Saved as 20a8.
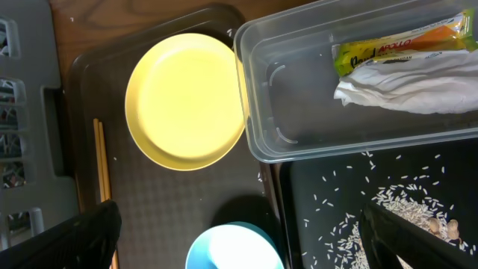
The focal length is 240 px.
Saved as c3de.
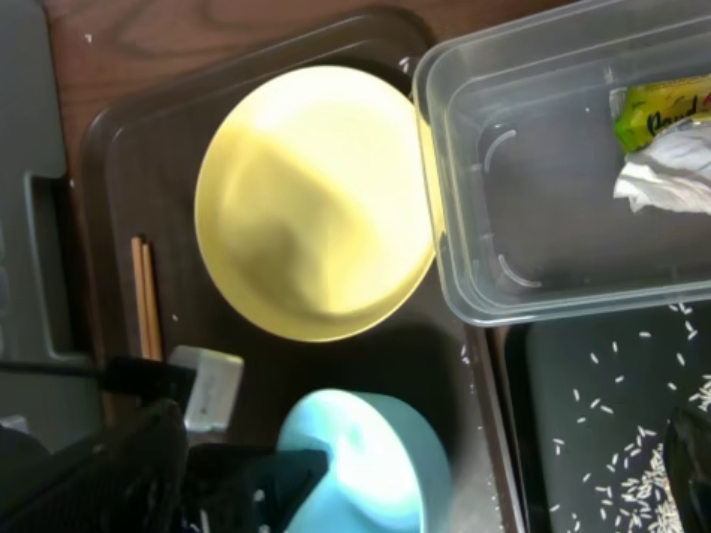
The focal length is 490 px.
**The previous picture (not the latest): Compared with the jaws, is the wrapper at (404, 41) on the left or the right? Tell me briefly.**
Hmm, right.

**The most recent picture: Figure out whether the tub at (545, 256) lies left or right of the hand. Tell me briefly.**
Right, no doubt.

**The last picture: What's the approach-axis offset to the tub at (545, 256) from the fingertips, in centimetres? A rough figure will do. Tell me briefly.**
21 cm along the approach axis.

